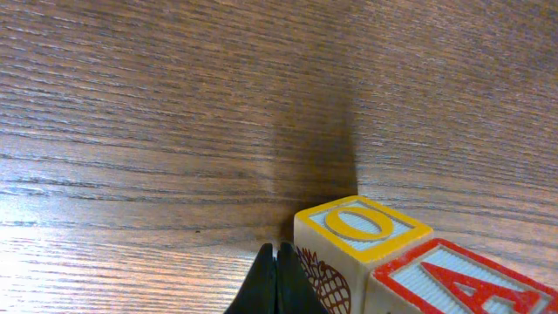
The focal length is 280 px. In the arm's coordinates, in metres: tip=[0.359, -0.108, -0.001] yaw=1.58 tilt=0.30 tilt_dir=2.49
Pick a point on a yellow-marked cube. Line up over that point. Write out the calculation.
Yellow-marked cube: pixel (353, 234)
Going straight down, the gripper lands at: (273, 245)
Offset right in the image ≈ 0.019 m
Offset up in the image ≈ 0.015 m
Image right, in the arm's axes = (cos(yaw), sin(yaw)) = (cos(1.58), sin(1.58)) = (-0.009, 1.000)
Image up, in the arm's axes = (-sin(yaw), cos(yaw)) = (-1.000, -0.009)
Move = offset right · image right + offset up · image up = 0.019 · (-0.009, 1.000) + 0.015 · (-1.000, -0.009) = (-0.015, 0.019) m
Target = tip + move = (0.359, -0.108) + (-0.015, 0.019) = (0.344, -0.089) m
Length of the move = √((-0.015)² + 0.019²) = 0.024 m
Lined up to begin with (within 0.02 m)? 0.024 ≥ 0.02, so no
